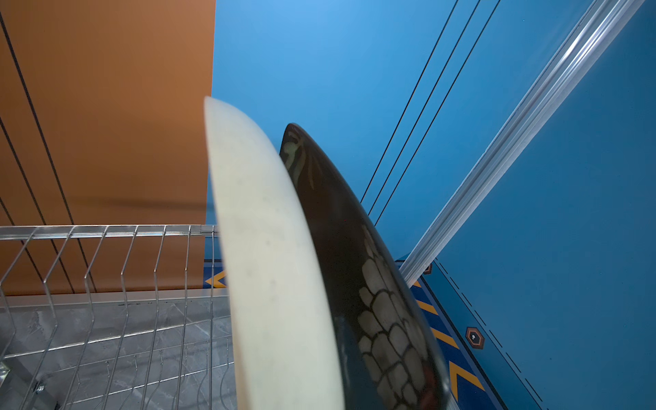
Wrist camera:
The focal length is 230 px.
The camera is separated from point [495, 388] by 50 cm.
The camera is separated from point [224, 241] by 7 cm.
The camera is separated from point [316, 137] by 41 cm.
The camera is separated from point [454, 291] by 60 cm.
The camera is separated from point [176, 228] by 25 cm.
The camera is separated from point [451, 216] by 60 cm.
